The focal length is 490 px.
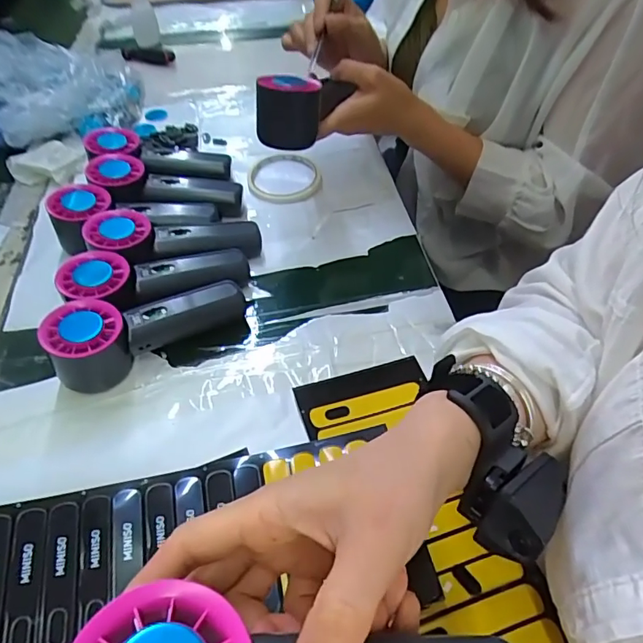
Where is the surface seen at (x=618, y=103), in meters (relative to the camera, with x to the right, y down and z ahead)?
(0.262, -0.192, 0.430)

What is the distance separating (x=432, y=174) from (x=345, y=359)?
0.290 metres

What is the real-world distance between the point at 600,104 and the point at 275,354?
0.364m

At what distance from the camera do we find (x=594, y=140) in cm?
45.2

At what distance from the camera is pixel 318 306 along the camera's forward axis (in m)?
0.447

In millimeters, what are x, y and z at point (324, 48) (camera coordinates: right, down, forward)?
(4, -286, 511)

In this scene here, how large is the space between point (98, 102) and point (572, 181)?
57.3cm

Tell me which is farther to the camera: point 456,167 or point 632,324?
point 456,167

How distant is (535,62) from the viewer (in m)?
0.441

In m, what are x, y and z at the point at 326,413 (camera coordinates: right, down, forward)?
(0.004, 0.071, 0.374)

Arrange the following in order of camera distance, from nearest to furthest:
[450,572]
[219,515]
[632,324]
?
[219,515]
[632,324]
[450,572]

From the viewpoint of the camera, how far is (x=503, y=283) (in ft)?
2.244

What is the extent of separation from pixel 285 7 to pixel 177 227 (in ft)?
2.149

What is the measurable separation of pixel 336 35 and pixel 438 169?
0.600ft

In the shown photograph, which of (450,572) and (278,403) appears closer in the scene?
(450,572)

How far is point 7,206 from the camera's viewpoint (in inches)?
21.94

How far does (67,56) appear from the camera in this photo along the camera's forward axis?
67.9cm

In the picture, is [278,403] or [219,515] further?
[278,403]

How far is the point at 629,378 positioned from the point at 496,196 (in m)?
0.318

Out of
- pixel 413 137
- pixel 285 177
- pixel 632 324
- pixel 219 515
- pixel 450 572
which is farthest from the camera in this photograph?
pixel 285 177

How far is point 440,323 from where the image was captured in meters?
0.437

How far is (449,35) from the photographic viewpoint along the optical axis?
520 mm

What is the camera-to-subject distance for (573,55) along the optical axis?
1.387 ft
